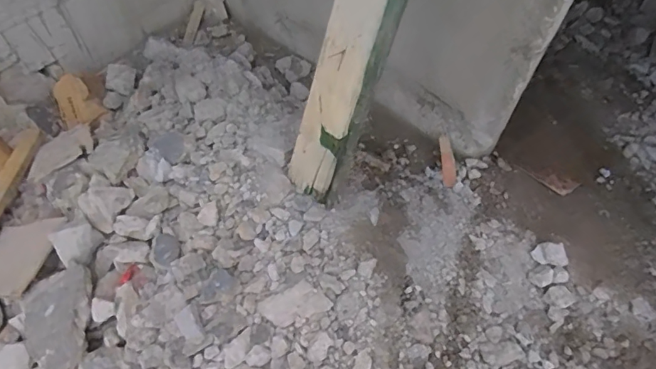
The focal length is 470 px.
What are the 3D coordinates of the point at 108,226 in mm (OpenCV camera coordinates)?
(-596, 114, 1278)

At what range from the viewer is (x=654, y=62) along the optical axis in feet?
6.67

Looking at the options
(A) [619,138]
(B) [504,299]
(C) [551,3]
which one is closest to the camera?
(C) [551,3]

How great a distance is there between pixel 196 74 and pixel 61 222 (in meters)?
0.65

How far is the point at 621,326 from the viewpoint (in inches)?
53.61

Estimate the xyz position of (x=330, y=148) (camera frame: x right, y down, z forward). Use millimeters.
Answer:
(7, -93, 1206)

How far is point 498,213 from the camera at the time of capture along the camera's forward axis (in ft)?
5.05

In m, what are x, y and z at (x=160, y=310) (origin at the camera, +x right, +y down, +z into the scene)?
(-0.414, 0.311, 1.160)

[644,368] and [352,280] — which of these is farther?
[644,368]

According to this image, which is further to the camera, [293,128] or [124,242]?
[293,128]

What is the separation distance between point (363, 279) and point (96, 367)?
695 millimetres

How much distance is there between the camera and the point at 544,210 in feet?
5.13

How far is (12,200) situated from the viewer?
4.938 feet

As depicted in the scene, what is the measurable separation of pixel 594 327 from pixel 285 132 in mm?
1065

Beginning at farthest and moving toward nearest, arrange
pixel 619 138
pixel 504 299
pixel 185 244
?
pixel 619 138 → pixel 504 299 → pixel 185 244

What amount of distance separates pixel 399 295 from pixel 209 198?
0.58 m

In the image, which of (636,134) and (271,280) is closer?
(271,280)

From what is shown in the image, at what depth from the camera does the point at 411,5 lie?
1.27m

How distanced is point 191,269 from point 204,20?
3.842 feet

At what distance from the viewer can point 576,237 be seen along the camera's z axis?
4.966 feet

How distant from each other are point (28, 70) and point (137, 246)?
33.67 inches

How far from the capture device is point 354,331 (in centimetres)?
111.8

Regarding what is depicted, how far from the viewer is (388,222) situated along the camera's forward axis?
4.316ft
